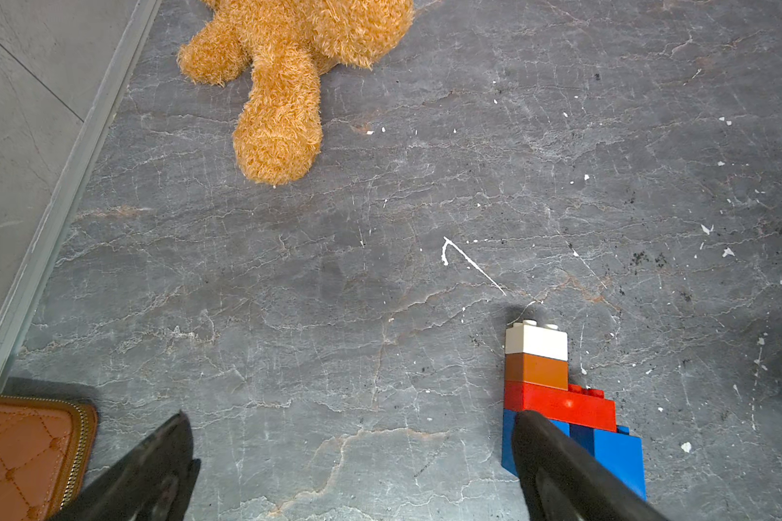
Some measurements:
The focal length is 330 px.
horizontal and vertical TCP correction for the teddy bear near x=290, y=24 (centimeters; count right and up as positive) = (-5.6, +12.6)
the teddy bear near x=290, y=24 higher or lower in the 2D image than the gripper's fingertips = higher
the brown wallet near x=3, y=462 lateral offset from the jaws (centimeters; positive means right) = -23.5
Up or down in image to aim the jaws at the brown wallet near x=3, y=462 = down
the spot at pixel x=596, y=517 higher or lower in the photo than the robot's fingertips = lower
